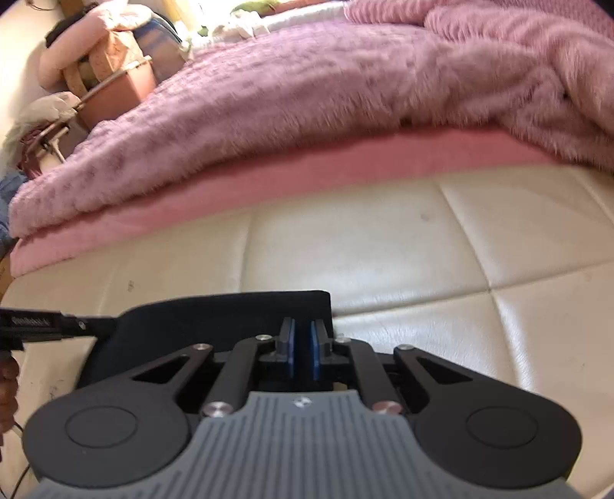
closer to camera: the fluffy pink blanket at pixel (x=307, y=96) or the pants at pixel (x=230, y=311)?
pants
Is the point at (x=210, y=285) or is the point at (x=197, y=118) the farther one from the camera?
point at (x=197, y=118)
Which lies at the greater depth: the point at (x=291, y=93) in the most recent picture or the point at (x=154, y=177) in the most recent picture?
point at (x=154, y=177) in the most recent picture
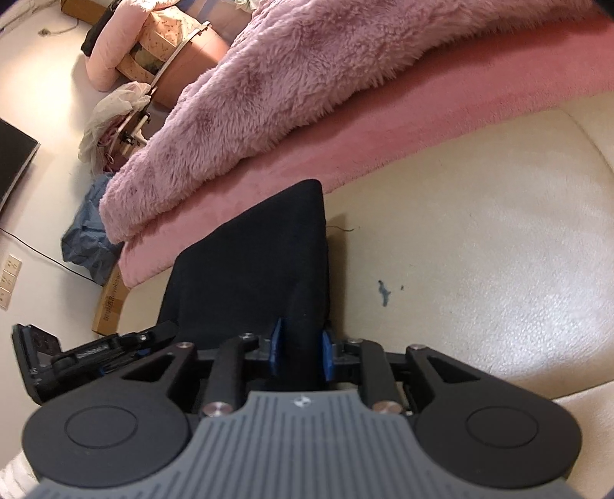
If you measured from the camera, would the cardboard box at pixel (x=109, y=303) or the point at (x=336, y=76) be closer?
point at (x=336, y=76)
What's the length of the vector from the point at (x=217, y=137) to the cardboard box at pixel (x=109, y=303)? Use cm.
112.7
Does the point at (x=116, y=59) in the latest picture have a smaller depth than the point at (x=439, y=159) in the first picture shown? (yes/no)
No
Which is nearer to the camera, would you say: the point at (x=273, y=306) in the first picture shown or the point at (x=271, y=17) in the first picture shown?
point at (x=273, y=306) in the first picture shown
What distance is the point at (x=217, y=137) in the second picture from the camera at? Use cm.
26.4
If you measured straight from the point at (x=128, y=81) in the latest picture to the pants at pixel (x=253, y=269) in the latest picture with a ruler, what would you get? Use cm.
199.7
